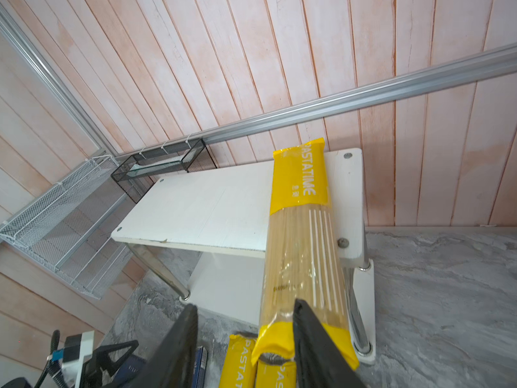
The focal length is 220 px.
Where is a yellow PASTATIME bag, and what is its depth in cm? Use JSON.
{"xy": [238, 375], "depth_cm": 47.5}
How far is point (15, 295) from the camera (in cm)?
61.7
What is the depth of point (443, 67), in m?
0.38
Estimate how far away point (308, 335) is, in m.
0.07
